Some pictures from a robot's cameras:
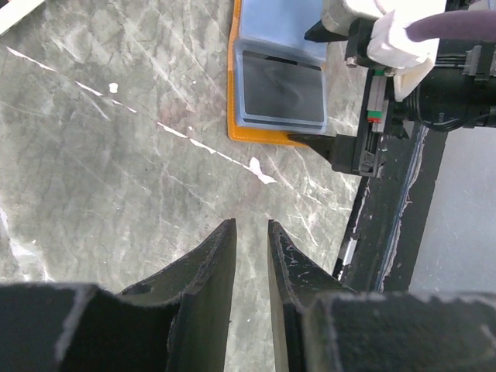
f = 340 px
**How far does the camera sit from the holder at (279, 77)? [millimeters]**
290

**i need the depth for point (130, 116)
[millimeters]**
245

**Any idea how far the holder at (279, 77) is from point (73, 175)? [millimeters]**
179

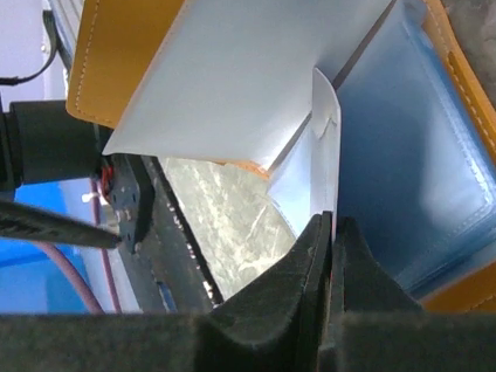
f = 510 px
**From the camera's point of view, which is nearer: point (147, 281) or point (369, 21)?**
point (369, 21)

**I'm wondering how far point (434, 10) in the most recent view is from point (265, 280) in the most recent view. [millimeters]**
78

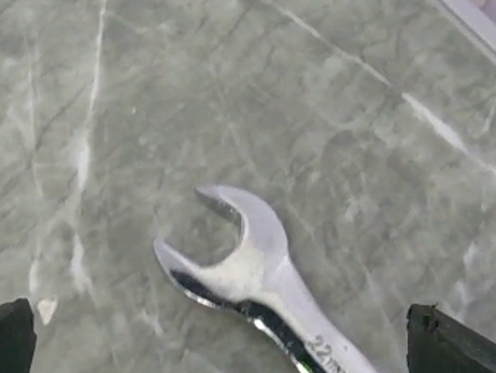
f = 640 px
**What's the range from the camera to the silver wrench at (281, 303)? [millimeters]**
211

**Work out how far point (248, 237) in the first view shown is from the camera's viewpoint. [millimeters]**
295

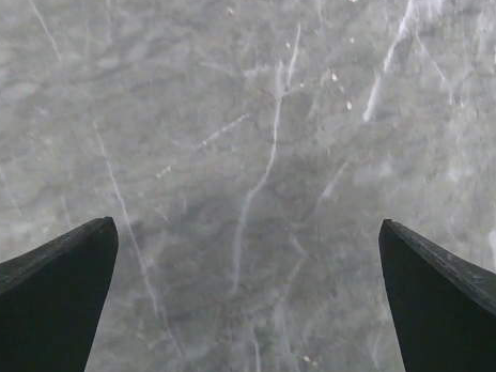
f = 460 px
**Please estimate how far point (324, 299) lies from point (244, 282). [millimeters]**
38

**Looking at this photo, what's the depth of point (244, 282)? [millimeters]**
207

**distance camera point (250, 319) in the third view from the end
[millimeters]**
78

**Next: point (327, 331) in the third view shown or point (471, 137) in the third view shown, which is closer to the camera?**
point (327, 331) in the third view shown

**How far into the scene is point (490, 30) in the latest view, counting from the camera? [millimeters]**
242

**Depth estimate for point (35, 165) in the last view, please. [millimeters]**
203

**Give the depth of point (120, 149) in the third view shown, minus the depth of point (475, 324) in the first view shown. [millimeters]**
210

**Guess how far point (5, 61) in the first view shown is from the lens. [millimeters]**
210

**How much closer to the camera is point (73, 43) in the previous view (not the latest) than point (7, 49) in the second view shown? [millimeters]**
417

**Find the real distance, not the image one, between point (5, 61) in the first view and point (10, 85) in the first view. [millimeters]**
14

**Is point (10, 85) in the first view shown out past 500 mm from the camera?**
No

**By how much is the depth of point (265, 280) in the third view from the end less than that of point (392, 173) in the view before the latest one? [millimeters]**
143

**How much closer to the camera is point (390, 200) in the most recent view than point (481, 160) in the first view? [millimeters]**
260

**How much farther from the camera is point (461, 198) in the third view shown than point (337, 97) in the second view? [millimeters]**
93

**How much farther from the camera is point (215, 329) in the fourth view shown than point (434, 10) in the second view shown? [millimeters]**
84

